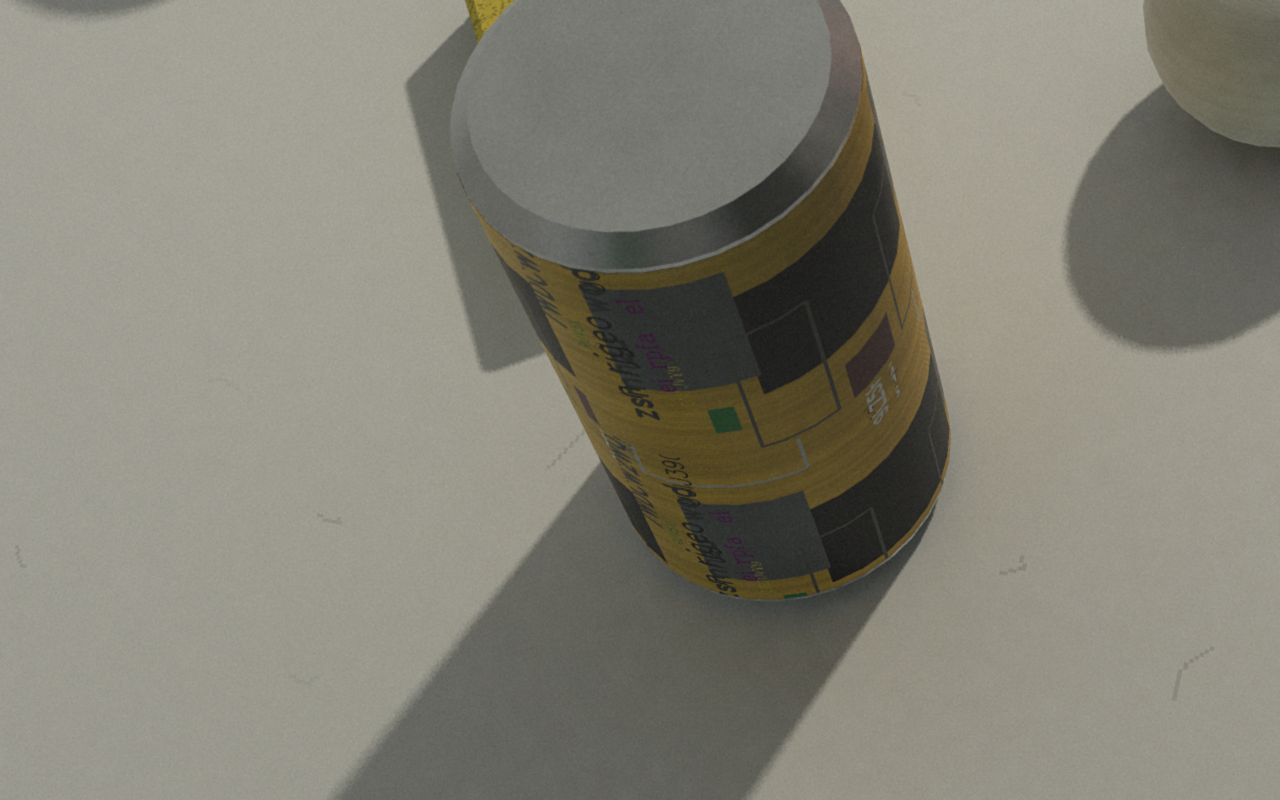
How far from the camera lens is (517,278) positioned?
37.3 cm

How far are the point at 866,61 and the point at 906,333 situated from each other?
123mm

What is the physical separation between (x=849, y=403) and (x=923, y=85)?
130 mm

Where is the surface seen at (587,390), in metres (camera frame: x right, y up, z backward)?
(-0.009, 0.002, -0.394)

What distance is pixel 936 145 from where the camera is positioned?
495 millimetres

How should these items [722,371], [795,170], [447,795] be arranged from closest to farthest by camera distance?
1. [795,170]
2. [722,371]
3. [447,795]

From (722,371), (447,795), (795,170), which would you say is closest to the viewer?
(795,170)

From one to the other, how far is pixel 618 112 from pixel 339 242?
171 millimetres

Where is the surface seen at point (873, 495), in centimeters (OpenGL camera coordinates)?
(4.2, -1.7, -42.3)

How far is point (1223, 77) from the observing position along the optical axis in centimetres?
44.4

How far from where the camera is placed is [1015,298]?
0.471 meters

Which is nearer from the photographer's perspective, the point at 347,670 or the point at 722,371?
the point at 722,371

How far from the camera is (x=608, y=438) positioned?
40.9 cm

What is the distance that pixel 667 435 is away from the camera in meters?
0.394

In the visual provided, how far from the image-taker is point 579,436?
1.571ft

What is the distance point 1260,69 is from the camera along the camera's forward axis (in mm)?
439

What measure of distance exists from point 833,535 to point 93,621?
0.160 m

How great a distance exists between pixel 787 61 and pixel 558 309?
0.053m

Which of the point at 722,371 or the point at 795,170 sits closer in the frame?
the point at 795,170

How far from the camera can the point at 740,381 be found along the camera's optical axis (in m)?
0.378

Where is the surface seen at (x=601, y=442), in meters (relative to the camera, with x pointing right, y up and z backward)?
(-0.007, -0.008, -0.416)

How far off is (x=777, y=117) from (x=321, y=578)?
6.64 inches
